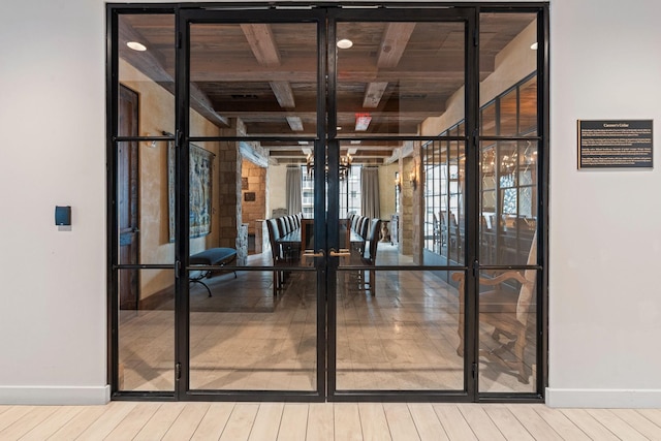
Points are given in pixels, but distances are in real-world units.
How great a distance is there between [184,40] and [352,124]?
1135 mm

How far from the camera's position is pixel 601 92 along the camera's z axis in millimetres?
2041

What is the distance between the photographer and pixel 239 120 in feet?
7.66

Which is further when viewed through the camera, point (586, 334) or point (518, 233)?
point (518, 233)

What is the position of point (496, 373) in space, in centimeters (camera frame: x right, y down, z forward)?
(114, 105, 242)

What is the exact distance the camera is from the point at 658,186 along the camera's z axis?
2049 mm

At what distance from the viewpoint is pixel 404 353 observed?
2766 millimetres

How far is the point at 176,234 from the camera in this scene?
2.13m

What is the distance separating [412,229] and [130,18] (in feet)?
7.69

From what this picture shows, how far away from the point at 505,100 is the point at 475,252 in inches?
61.0

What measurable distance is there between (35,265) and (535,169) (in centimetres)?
313

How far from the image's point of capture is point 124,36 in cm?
221

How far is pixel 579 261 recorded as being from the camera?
2.06 meters

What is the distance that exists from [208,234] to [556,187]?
2.14 metres

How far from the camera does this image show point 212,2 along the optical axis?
6.93 feet

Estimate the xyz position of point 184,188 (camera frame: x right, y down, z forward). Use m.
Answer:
(-0.88, -0.19, 2.13)

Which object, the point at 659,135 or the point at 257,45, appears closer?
the point at 659,135

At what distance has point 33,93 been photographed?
2080mm

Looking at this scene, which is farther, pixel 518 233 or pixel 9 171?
pixel 518 233

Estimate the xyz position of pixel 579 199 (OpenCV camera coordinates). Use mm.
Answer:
(1452, -120, 2057)

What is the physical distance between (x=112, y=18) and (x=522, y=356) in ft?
11.0
